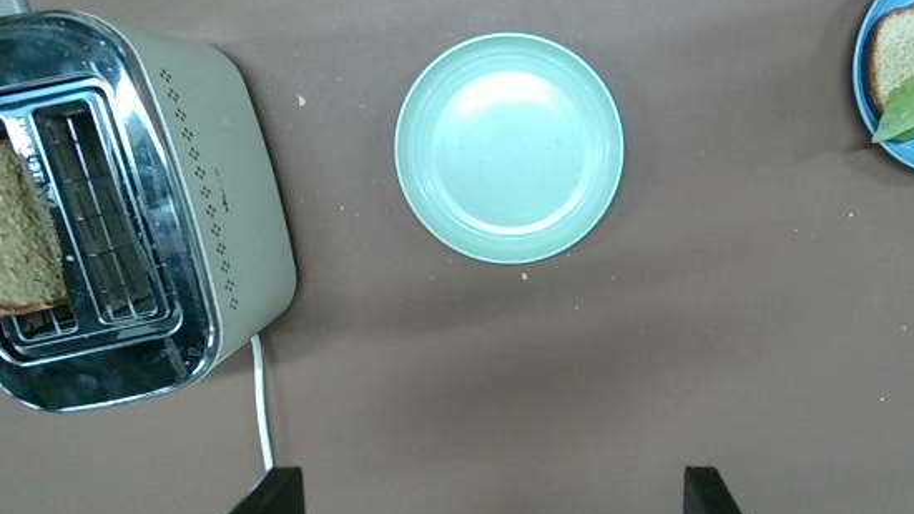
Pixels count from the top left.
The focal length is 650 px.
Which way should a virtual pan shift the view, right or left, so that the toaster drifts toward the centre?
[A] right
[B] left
B
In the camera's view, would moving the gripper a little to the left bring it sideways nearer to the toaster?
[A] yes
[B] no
A
